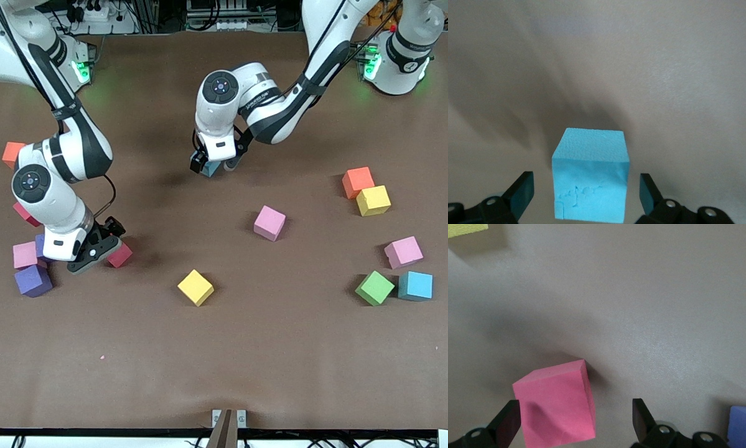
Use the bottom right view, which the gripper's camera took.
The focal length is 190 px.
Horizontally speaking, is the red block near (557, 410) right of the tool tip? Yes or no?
No.

